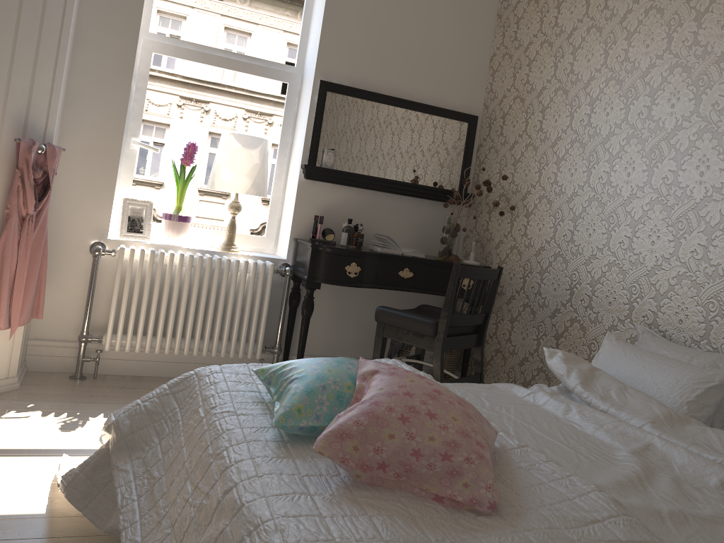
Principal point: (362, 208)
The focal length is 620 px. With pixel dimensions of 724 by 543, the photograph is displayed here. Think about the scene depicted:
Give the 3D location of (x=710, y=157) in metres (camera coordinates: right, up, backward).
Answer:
(1.33, 0.20, -2.38)

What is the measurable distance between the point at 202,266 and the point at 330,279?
0.67m

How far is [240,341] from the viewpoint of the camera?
3.32 meters

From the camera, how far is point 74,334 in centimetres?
316

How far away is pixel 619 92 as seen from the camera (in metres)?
2.88

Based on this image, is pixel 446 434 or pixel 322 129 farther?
pixel 322 129

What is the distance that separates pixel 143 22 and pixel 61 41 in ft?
2.40

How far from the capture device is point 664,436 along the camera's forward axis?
172cm

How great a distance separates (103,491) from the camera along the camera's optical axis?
5.58 ft

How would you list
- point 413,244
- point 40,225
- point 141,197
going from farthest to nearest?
point 413,244 → point 141,197 → point 40,225

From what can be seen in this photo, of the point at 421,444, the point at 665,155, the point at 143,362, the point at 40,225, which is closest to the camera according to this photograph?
the point at 421,444

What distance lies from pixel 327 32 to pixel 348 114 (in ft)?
1.59

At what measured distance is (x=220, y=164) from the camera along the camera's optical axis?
3387mm

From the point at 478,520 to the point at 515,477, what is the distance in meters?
0.22

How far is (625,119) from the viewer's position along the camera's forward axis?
282 centimetres

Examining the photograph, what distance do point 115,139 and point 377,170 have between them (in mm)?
1459

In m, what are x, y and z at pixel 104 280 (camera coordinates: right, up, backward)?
(-1.32, -0.37, -3.20)

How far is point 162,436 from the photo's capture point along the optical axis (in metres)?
1.66

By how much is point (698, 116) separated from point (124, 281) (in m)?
2.72

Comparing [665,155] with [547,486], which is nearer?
[547,486]

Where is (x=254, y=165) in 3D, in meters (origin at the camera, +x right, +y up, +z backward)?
(-0.59, 0.23, -3.39)

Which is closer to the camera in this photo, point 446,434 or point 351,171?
point 446,434

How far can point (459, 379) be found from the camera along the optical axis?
9.49 feet
